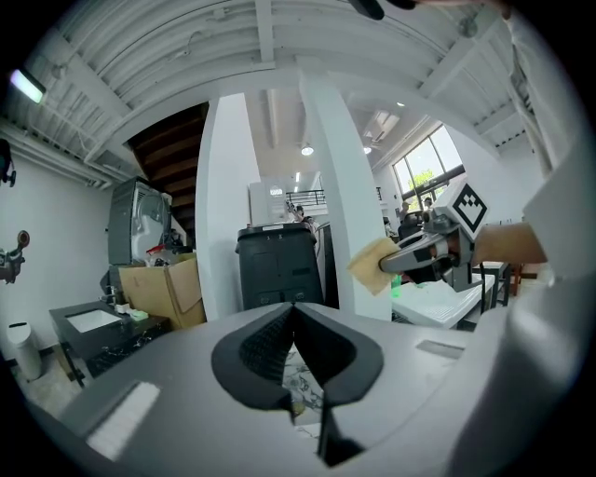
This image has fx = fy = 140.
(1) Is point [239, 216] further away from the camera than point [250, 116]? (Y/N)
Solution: N
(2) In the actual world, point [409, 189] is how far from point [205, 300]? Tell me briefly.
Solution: roughly 8.25 meters
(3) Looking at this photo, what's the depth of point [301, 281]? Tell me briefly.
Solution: That's 0.91 meters.
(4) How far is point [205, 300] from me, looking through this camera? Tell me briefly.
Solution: 0.77 meters from the camera.
